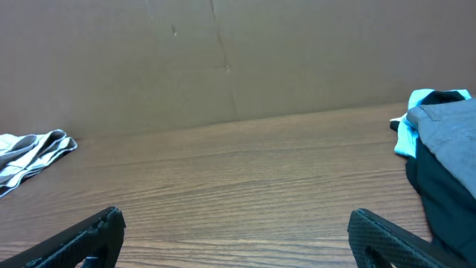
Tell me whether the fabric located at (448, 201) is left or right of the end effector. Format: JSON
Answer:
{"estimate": "right"}
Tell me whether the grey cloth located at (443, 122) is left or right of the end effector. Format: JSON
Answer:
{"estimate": "right"}
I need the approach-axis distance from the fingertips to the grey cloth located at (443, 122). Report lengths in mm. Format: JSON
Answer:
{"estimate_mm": 275}
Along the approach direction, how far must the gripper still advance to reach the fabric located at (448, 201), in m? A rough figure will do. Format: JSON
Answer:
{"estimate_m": 0.14}
